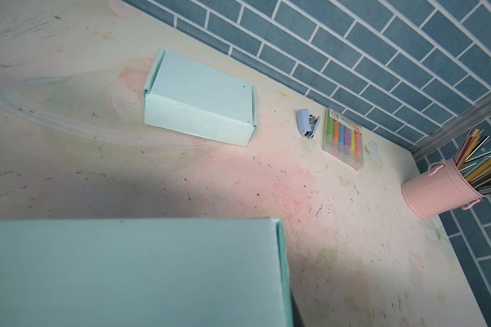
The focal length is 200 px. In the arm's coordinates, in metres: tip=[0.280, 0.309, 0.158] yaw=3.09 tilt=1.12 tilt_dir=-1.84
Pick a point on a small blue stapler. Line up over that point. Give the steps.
Small blue stapler: pixel (308, 123)
Going straight down, the gripper lands at: (207, 310)
Error right in the picture ≈ 0.153 m
Error up in the picture ≈ 0.308 m
Picture right, in the arm's axes = (cos(yaw), sin(yaw)) = (cos(3.09), sin(3.09)) = (-0.999, 0.052)
Picture up, in the arm's axes = (-sin(yaw), cos(yaw)) = (-0.052, -0.999)
Move = error right * picture right + error up * picture up = 0.153 * (-0.999, 0.052) + 0.308 * (-0.052, -0.999) = (-0.169, -0.300) m
New position = tip + move = (0.280, 0.309) + (-0.169, -0.300) = (0.111, 0.009) m
Distance to move = sqrt((-0.169)^2 + (-0.300)^2) = 0.344 m
Lined up already (within 0.02 m)? 0.344 >= 0.02, so no
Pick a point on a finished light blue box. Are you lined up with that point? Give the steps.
Finished light blue box: pixel (199, 102)
Going straight down, the gripper lands at: (207, 310)
Error right in the picture ≈ -0.057 m
Error up in the picture ≈ 0.232 m
Picture right, in the arm's axes = (cos(yaw), sin(yaw)) = (cos(3.09), sin(3.09)) = (-0.999, 0.052)
Picture up, in the arm's axes = (-sin(yaw), cos(yaw)) = (-0.052, -0.999)
Move = error right * picture right + error up * picture up = -0.057 * (-0.999, 0.052) + 0.232 * (-0.052, -0.999) = (0.045, -0.235) m
New position = tip + move = (0.280, 0.309) + (0.045, -0.235) = (0.325, 0.074) m
Distance to move = sqrt(0.045^2 + (-0.235)^2) = 0.239 m
Lined up (within 0.02 m)? 0.239 >= 0.02, so no
